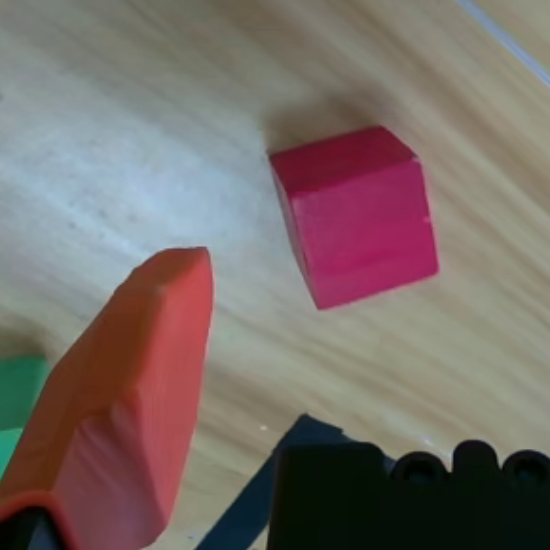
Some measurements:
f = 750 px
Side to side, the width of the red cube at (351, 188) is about 4 centimetres.
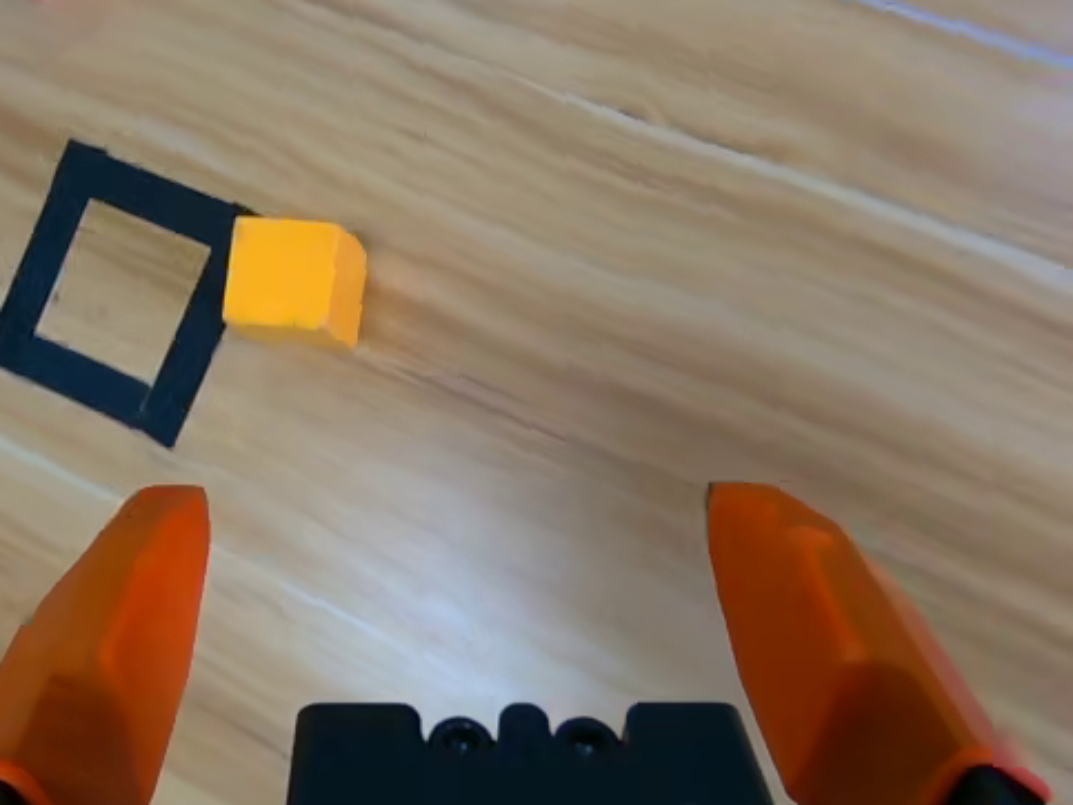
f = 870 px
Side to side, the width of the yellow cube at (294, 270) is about 5 centimetres.
